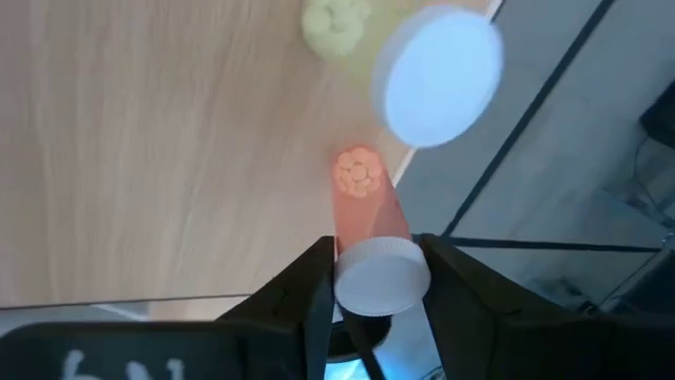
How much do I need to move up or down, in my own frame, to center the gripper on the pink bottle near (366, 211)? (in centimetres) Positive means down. -1.3
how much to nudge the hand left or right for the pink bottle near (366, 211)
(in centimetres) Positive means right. -0.3
